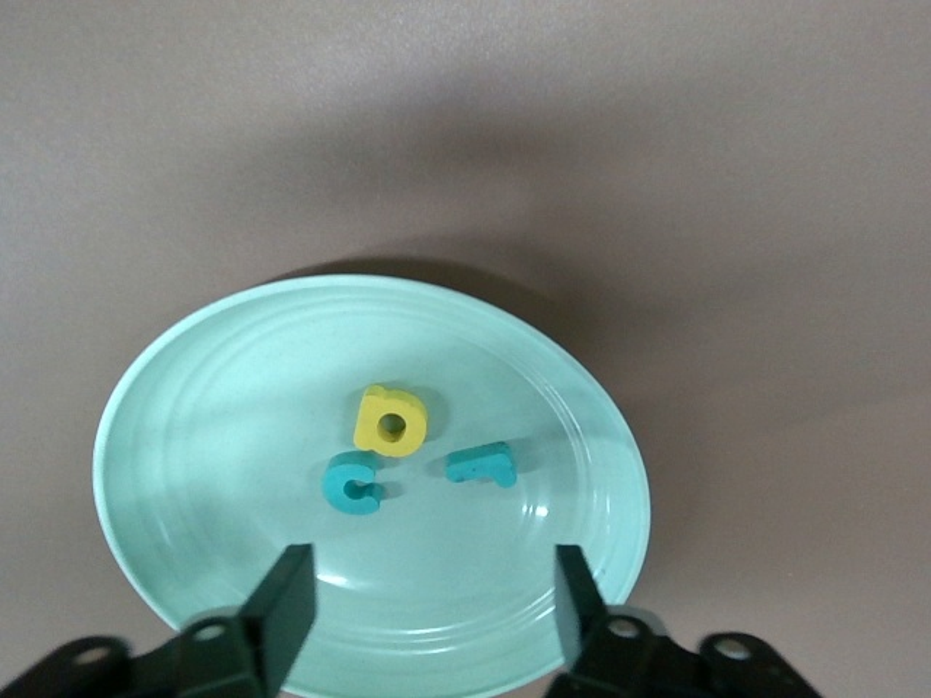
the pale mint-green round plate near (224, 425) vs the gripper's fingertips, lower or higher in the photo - Higher
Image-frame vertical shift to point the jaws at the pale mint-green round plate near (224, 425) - Up
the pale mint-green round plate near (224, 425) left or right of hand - Left
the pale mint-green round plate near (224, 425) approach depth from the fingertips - 43 mm
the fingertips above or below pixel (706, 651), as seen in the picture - Above
